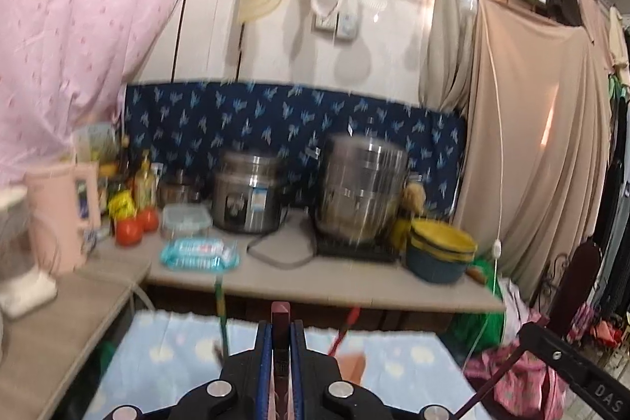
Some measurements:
Input: Using a heat-style depth colormap where near is light and far is dark, would the pink kettle or the cooker be the darker patch? Answer the pink kettle or the cooker.
Output: the cooker
Input: A box must be placed so both the cooker and the pink kettle are to its left in the image. Which one should it sit just beside, the pink kettle or the cooker?
Output: the cooker
Input: Dragging a cursor across the photo from the left edge to the right edge, which would it pass first, the pink kettle or the cooker?
Output: the pink kettle
Input: Suppose the lens is sharp at the distance of the pink kettle. Is the cooker blurry from being in front of the focus or behind the focus?
Output: behind the focus
